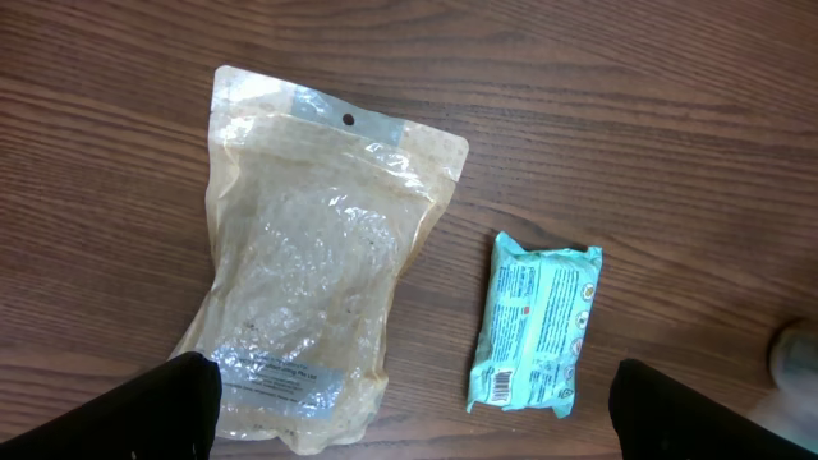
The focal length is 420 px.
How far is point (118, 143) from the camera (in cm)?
26.1
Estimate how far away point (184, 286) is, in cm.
27.3
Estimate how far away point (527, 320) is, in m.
0.280
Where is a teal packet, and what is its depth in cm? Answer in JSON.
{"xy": [543, 280], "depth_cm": 27.5}
